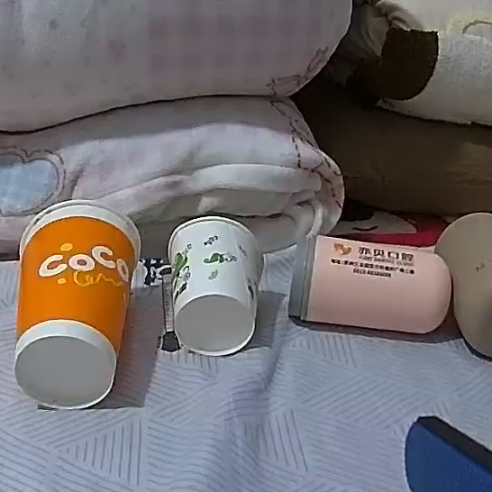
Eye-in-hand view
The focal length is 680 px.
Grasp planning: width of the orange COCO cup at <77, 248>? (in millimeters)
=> ~67mm
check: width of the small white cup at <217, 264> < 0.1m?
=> yes
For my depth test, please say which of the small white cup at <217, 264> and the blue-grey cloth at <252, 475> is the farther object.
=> the small white cup
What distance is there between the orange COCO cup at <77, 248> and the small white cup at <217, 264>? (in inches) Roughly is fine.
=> ~4in
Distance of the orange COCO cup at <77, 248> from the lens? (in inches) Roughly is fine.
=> ~17in
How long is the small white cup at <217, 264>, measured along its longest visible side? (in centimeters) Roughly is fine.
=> ~10cm
